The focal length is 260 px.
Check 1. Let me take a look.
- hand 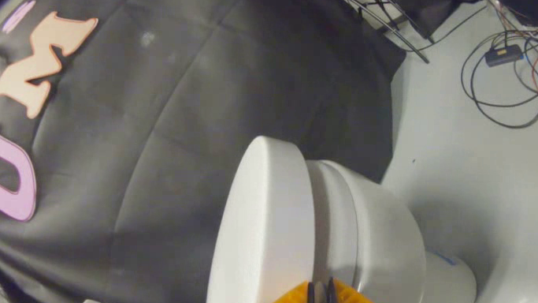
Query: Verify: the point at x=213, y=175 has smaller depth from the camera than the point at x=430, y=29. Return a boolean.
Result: true
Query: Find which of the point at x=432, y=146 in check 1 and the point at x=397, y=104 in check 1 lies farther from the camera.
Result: the point at x=397, y=104 in check 1
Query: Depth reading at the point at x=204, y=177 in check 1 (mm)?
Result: 663 mm
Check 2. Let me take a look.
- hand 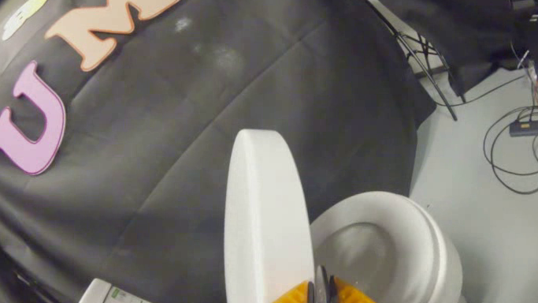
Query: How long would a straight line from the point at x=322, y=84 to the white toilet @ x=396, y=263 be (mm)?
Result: 612 mm
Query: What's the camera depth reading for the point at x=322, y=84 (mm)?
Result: 733 mm
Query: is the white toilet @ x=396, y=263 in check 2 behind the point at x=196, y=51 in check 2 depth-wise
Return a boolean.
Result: false
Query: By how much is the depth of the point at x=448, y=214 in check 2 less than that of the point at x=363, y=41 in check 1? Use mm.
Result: 163 mm
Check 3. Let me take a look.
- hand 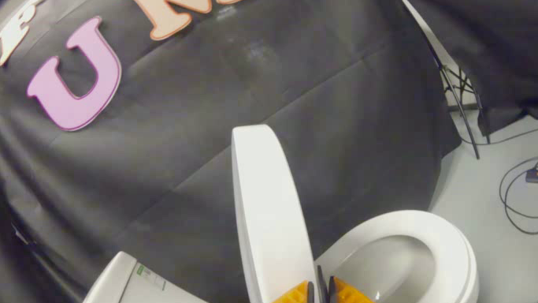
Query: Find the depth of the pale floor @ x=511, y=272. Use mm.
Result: 418 mm
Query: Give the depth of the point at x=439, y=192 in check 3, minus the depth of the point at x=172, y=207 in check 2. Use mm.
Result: 286 mm
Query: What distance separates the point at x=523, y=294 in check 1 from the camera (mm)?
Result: 229 mm
